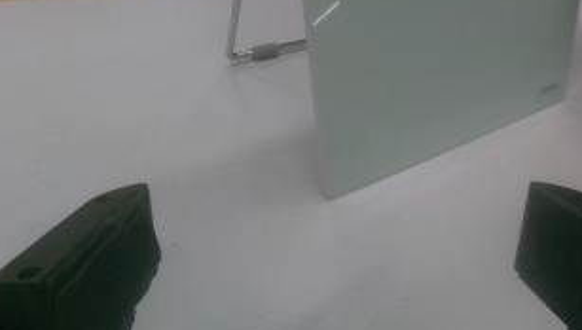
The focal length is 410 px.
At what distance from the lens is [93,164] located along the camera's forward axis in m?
0.218

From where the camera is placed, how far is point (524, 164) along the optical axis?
0.240m

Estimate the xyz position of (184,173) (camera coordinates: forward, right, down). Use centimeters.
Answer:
(21.8, -5.6, 0.5)

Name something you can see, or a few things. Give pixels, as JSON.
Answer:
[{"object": "thin wire stand", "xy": [266, 52]}]

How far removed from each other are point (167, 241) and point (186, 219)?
15 mm

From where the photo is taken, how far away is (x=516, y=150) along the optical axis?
0.818 ft

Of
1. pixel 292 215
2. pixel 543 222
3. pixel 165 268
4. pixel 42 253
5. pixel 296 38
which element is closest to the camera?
pixel 42 253

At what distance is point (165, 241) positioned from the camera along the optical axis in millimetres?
184

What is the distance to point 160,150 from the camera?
23.0cm

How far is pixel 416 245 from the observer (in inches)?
7.50

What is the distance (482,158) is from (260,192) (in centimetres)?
13.4

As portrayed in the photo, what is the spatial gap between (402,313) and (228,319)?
0.229ft

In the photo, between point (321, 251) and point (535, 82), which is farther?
point (535, 82)

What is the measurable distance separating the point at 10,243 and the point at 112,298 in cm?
14.1

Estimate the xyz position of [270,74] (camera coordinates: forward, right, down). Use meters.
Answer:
(0.303, -0.015, -0.066)

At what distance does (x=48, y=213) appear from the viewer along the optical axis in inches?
7.53

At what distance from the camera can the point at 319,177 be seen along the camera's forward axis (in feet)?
0.730

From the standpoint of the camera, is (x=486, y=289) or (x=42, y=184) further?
(x=42, y=184)
